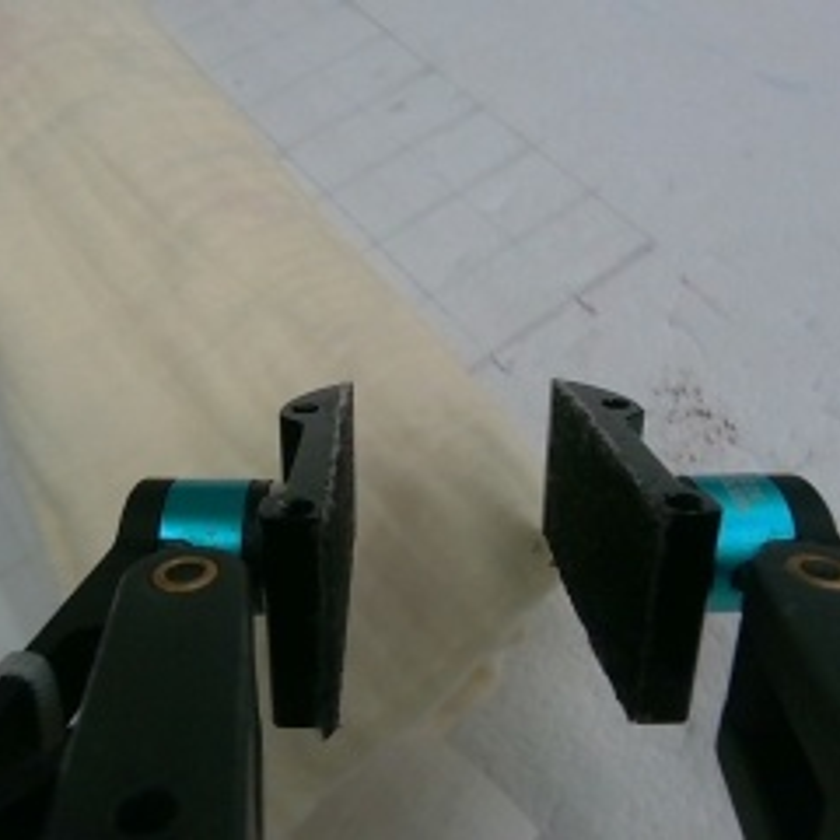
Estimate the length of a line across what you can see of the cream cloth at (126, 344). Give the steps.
Physical span ≈ 8.2 cm
Opposite edges: (16, 438), (302, 196)
Apparent span = √((302 - 16)² + (438 - 196)²) = 375 px
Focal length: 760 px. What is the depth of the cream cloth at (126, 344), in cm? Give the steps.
Depth = focal length × physical span / apparent span = 760 × 8.2 / 375 = 16.6 cm
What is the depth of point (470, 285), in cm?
16.5
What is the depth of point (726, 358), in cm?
15.2
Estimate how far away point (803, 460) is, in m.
0.140
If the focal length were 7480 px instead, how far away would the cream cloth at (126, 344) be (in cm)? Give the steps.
Depth = focal length × physical span / apparent span = 7480 × 8.2 / 375 = 163.6 cm
